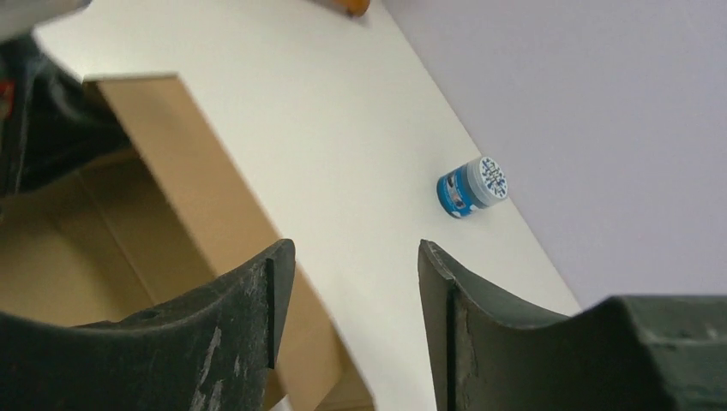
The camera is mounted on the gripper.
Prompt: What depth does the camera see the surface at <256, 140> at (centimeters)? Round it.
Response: Depth: 35 centimeters.

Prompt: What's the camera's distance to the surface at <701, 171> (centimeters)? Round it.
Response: Maybe 46 centimeters.

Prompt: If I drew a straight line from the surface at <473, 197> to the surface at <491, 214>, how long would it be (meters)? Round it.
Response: I'd say 0.12 meters.

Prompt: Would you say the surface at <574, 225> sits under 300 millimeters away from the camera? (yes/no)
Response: no

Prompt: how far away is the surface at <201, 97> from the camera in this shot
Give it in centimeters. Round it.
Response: About 33 centimeters.

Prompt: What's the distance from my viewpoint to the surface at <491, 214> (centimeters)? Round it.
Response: About 57 centimeters.

